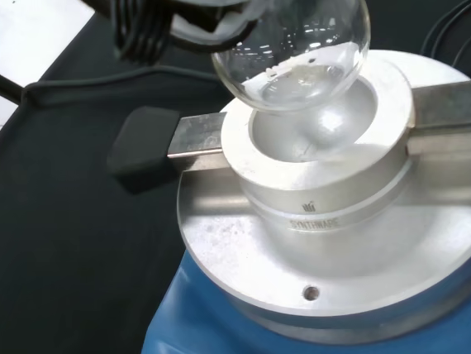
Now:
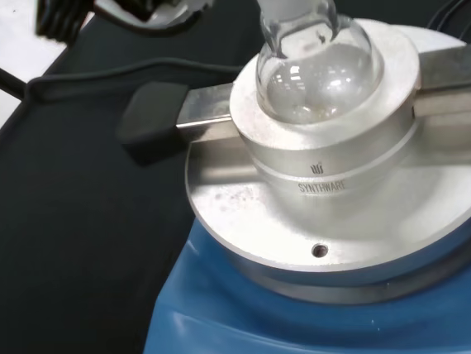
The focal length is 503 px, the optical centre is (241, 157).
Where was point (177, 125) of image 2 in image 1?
[168, 155]
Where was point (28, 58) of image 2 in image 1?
[28, 50]
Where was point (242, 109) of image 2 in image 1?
[233, 143]
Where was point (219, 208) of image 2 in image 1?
[210, 242]
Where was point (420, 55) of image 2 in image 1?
[413, 90]
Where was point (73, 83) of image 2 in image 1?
[69, 89]
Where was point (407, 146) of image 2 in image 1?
[401, 184]
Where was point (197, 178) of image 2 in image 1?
[189, 207]
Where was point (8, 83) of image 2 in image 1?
[5, 88]
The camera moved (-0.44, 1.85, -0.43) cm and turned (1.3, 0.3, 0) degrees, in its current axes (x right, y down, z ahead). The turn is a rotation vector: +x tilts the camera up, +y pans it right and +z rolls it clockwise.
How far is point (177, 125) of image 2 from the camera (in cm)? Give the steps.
In image 1: (168, 155)
Lens distortion: small
Without the rotation = (168, 155) rotated by (-1.3, -0.3, 0) degrees = (165, 166)
Disparity in y = 166 - 125 = 41 px
Pixels from centre = 166 - 157 = 9 px
Depth = (focal length * move down - pixels from centre * move ahead) / disparity = (503 * 1.85 - 9 * (-0.43)) / 41 = (930.55 - (-3.87)) / 41 = 934.42 / 41 = 22.8 cm
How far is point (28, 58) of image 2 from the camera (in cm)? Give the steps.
In image 1: (28, 50)
Lens distortion: small
Without the rotation = (28, 50) rotated by (-1.3, -0.3, 0) degrees = (26, 62)
Disparity in y = 62 - 58 = 4 px, too small to triangulate
Estimated depth ~ 228.7 cm
